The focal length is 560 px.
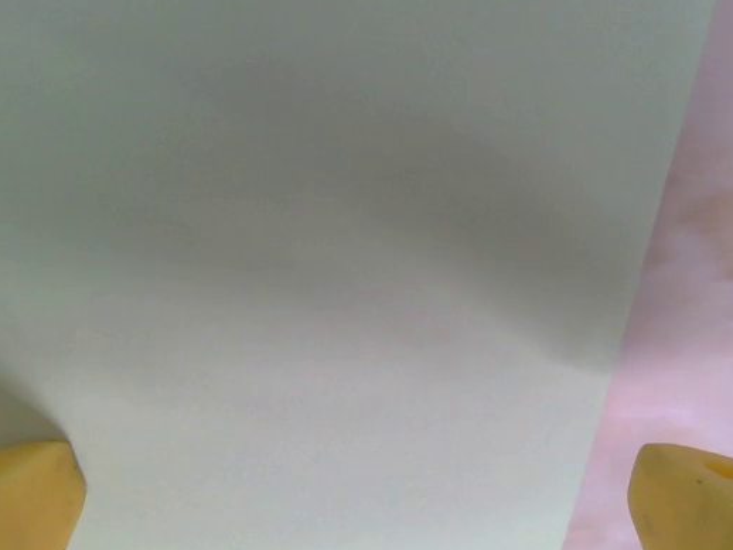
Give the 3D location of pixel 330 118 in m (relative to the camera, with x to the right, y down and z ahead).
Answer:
(-0.005, -0.021, 0.076)

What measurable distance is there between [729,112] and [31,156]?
0.103m

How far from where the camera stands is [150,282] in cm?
8.2

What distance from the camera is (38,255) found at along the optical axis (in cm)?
7.6

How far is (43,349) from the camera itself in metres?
0.083

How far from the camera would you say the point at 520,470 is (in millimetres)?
118

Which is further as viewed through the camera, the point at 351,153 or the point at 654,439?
the point at 654,439

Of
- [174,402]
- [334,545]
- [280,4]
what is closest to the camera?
[280,4]

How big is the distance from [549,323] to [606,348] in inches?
0.60

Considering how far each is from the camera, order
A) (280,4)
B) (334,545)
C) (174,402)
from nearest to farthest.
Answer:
(280,4) → (174,402) → (334,545)

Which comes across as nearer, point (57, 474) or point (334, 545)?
point (57, 474)

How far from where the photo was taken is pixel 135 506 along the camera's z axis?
100mm

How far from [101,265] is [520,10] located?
68mm

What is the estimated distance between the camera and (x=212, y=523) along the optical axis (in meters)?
0.105

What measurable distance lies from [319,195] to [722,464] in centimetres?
7.1

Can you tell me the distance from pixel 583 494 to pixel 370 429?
0.187 feet

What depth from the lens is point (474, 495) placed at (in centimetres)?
11.8

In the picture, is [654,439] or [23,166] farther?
[654,439]

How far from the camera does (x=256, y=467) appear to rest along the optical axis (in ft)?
0.334

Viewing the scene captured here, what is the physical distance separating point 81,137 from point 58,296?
2.4cm

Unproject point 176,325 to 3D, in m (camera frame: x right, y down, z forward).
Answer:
(-0.030, 0.008, 0.086)

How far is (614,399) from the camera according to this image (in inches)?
4.52

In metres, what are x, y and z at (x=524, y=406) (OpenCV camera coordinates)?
(0.031, 0.026, 0.110)
